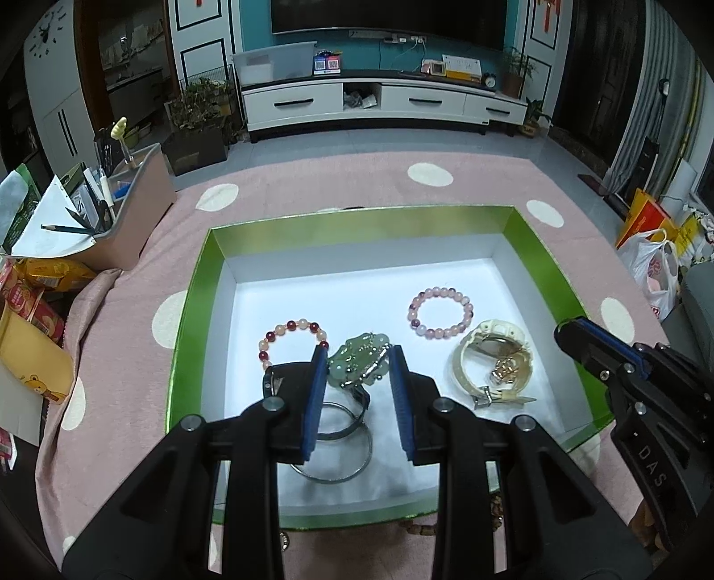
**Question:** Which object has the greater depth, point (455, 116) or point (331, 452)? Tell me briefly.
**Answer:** Point (455, 116).

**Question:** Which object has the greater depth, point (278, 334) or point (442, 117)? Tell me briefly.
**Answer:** Point (442, 117).

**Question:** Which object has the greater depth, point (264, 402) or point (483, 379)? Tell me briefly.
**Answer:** Point (483, 379).

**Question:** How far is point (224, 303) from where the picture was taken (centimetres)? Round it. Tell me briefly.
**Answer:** It's 22 centimeters away.

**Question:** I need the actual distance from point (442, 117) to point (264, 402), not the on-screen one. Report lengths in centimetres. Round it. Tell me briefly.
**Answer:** 198 centimeters or so.

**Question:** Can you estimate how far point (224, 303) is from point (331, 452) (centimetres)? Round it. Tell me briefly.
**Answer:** That's roughly 15 centimeters.

